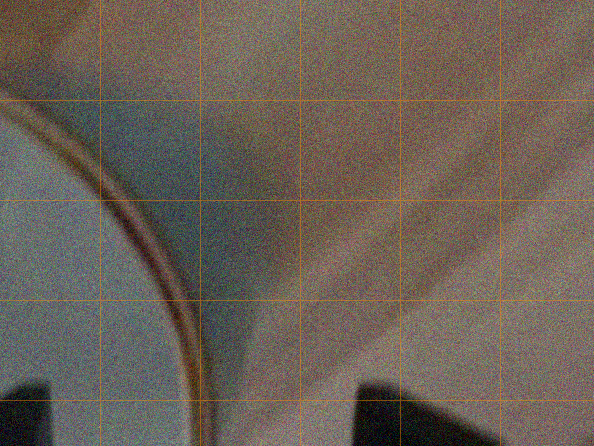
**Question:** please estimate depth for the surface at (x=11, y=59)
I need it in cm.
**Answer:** 22.0 cm

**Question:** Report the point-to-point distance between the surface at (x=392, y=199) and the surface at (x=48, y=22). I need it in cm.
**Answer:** 9.8 cm

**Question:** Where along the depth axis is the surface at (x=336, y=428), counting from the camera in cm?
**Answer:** 23.0 cm

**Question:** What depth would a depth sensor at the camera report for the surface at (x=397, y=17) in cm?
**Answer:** 20.9 cm

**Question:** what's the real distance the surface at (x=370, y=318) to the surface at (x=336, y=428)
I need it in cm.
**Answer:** 3.2 cm

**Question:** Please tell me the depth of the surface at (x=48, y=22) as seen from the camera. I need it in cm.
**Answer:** 21.7 cm

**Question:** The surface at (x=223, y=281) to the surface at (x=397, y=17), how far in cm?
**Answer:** 7.7 cm

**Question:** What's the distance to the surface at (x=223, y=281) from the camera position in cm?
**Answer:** 22.6 cm

